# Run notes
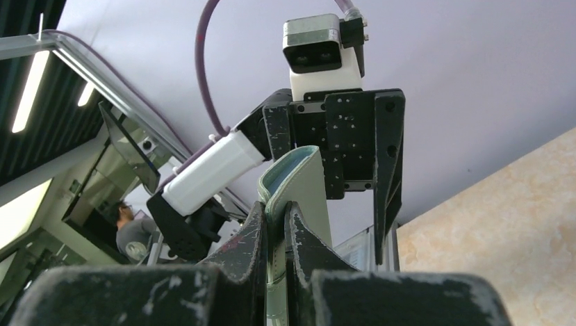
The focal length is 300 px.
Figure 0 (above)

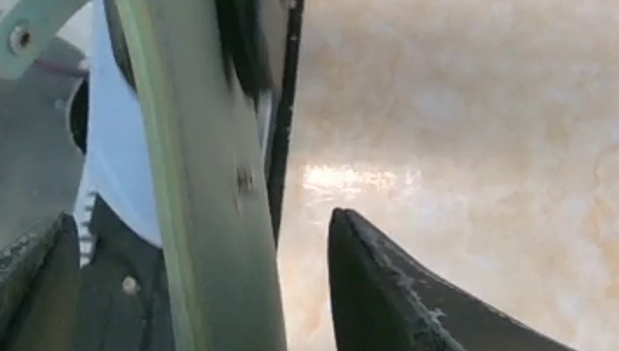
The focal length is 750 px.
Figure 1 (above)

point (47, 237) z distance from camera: 4.7 inches.
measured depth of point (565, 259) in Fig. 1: 18.3 inches.
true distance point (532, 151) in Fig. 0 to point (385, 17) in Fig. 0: 15.8 inches.
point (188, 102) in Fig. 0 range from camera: 29.8 inches.
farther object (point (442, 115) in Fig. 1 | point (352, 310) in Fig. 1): Point (442, 115) in Fig. 1.
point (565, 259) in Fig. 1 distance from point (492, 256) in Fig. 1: 1.6 inches.
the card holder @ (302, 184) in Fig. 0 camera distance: 6.3 inches.
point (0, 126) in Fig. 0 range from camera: 109.1 inches.
